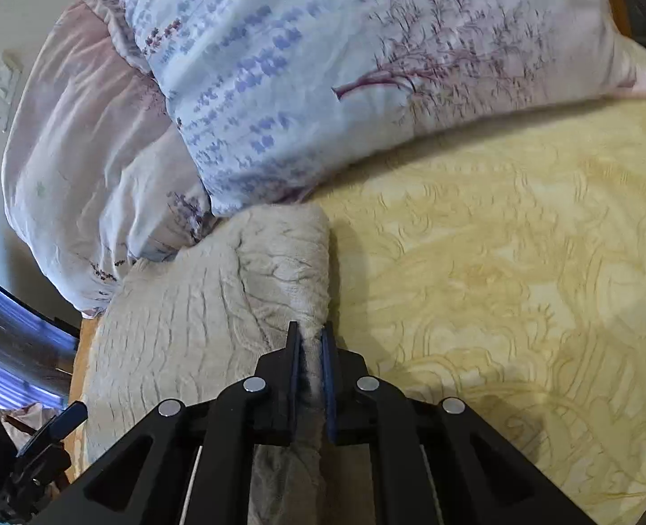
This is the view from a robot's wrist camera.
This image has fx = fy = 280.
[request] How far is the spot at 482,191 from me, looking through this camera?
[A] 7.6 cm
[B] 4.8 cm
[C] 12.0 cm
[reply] [C]
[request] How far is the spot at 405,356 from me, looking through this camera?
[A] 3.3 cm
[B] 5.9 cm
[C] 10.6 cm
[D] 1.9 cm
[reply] [C]
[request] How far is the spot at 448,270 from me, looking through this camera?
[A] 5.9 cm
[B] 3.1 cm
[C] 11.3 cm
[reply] [C]
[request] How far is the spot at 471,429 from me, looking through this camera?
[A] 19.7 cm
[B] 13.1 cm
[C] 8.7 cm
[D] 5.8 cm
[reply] [D]
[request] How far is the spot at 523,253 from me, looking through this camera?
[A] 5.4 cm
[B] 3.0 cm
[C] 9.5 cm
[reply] [C]
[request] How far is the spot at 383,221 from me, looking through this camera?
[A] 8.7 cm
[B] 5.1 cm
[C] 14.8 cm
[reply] [C]
